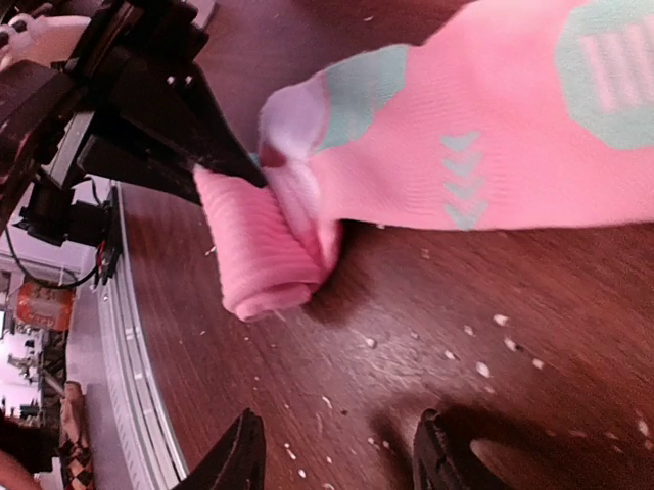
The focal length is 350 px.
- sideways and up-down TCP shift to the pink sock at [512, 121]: 52 millimeters right / 84 millimeters up
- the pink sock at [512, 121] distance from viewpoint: 89 millimeters
